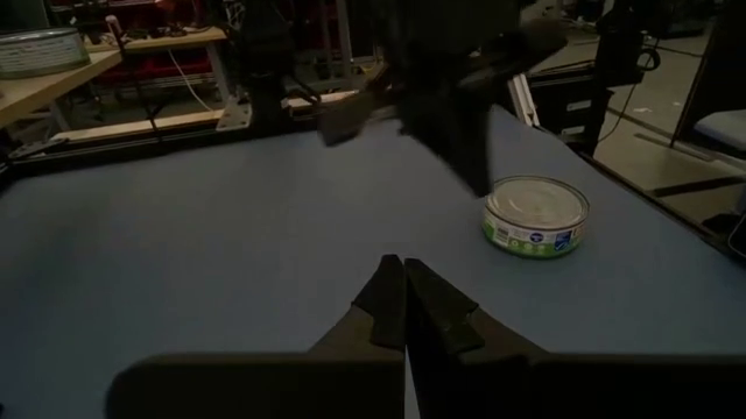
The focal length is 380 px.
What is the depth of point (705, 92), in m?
2.10
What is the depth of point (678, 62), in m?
3.69
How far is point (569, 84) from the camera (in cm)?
63.3
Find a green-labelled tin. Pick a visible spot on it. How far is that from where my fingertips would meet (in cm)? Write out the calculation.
Where the fingertips would meet: at (410, 278), depth: about 11.0 cm
Green-labelled tin: at (537, 208), depth: about 31.1 cm
Ahead = object depth - fingertip depth = 31.1 - 11.0 = 20.1 cm
Right of the fingertips: about 12.4 cm
Down from the fingertips: about -2.2 cm
Distance = sqrt(ahead^2 + right^2 + down^2) = sqrt(20.1^2 + 12.4^2 + (-2.2)^2) = 23.7 cm
